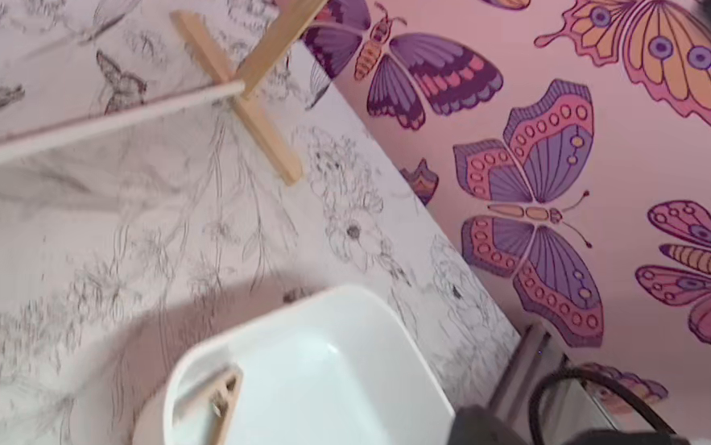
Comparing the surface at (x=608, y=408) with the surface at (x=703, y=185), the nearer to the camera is the surface at (x=703, y=185).
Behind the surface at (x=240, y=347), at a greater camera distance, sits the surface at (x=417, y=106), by 403mm.
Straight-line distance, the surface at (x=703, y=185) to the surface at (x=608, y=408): 270mm.
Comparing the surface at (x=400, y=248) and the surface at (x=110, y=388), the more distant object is the surface at (x=400, y=248).
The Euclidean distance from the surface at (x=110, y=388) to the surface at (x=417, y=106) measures 559mm.
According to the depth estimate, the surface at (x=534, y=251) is 770mm from the camera.
